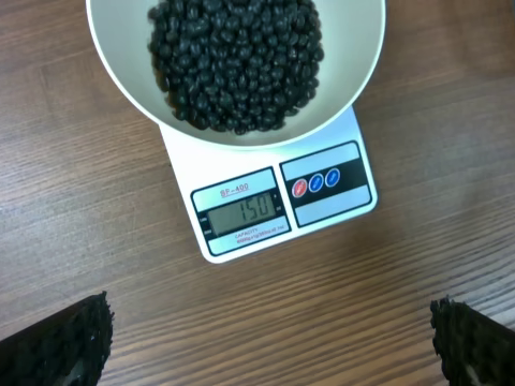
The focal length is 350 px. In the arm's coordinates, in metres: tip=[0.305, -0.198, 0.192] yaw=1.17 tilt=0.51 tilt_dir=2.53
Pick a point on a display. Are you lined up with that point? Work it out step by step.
Display: at (243, 213)
Going straight down, the gripper lands at: (253, 244)
Gap right in the picture ≈ -0.009 m
Gap up in the picture ≈ 0.023 m
Picture right, in the arm's axes = (cos(yaw), sin(yaw)) = (cos(1.17), sin(1.17)) = (0.390, 0.921)
Picture up, in the arm's axes = (-sin(yaw), cos(yaw)) = (-0.921, 0.390)
Move = gap right · picture right + gap up · picture up = -0.009 · (0.390, 0.921) + 0.023 · (-0.921, 0.390) = (-0.025, 0.001) m
Target = tip + move = (0.305, -0.198) + (-0.025, 0.001) = (0.280, -0.197) m
Length of the move = √((-0.025)² + 0.001²) = 0.025 m
Lined up (within 0.02 m)? 0.025 ≥ 0.02, so no
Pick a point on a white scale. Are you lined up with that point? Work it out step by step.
White scale: at (264, 196)
Going straight down, the gripper lands at: (253, 244)
Gap right in the picture ≈ 0.008 m
Gap up in the picture ≈ 0.038 m
Picture right, in the arm's axes = (cos(yaw), sin(yaw)) = (cos(1.17), sin(1.17)) = (0.390, 0.921)
Picture up, in the arm's axes = (-sin(yaw), cos(yaw)) = (-0.921, 0.390)
Move = gap right · picture right + gap up · picture up = 0.008 · (0.390, 0.921) + 0.038 · (-0.921, 0.390) = (-0.032, 0.022) m
Target = tip + move = (0.305, -0.198) + (-0.032, 0.022) = (0.273, -0.176) m
Length of the move = √((-0.032)² + 0.022²) = 0.039 m
Lined up (within 0.02 m)? 0.039 ≥ 0.02, so no
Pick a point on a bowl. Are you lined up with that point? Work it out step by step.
Bowl: at (352, 19)
Going straight down, the gripper lands at: (253, 244)
Gap right in the picture ≈ 0.062 m
Gap up in the picture ≈ 0.157 m
Picture right, in the arm's axes = (cos(yaw), sin(yaw)) = (cos(1.17), sin(1.17)) = (0.390, 0.921)
Picture up, in the arm's axes = (-sin(yaw), cos(yaw)) = (-0.921, 0.390)
Move = gap right · picture right + gap up · picture up = 0.062 · (0.390, 0.921) + 0.157 · (-0.921, 0.390) = (-0.120, 0.118) m
Target = tip + move = (0.305, -0.198) + (-0.120, 0.118) = (0.185, -0.080) m
Length of the move = √((-0.120)² + 0.118²) = 0.168 m
Lined up (within 0.02 m)? 0.168 ≥ 0.02, so no
